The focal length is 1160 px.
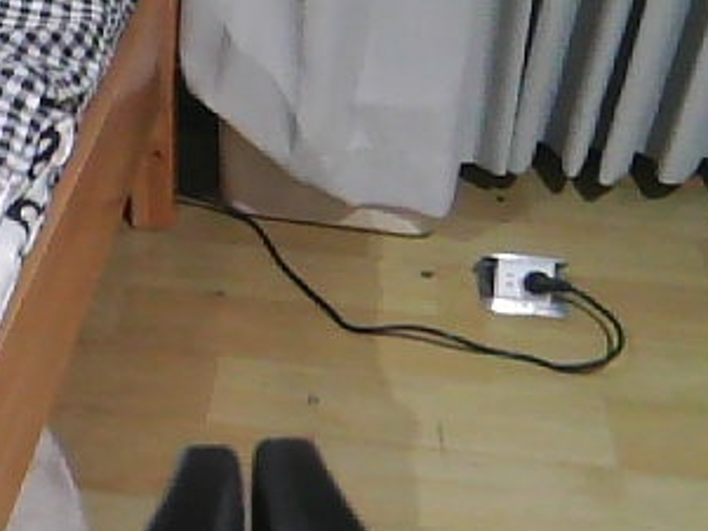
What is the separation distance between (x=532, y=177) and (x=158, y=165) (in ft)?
2.13

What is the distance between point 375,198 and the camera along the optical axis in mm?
1716

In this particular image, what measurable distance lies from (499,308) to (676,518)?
1.290ft

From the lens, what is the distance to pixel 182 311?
159.2 cm

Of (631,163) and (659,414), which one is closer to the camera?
(659,414)

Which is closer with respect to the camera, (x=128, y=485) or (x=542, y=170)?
(x=128, y=485)

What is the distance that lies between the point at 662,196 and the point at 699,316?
0.31 m

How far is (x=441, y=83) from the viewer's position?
1627mm

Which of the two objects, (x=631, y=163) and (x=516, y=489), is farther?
(x=631, y=163)

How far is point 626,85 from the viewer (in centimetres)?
178.9

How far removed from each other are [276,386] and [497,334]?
1.075ft

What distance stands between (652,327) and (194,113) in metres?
0.72

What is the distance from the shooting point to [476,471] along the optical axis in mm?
1412

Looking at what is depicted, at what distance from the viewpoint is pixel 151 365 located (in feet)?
4.91

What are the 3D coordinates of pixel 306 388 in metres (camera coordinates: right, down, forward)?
(-0.060, 0.158, 1.495)

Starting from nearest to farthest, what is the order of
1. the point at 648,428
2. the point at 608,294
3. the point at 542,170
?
the point at 648,428 → the point at 608,294 → the point at 542,170

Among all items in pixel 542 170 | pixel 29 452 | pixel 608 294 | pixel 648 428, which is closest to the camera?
pixel 29 452

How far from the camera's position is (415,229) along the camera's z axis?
5.838 feet

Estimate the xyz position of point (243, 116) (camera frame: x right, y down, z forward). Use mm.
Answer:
(-152, -207, 1597)

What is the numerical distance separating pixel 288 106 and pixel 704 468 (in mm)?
704

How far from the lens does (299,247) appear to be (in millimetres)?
1741

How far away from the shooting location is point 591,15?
1.77 metres

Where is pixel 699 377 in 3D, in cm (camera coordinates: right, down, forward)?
(45.1, 14.6, 159.4)
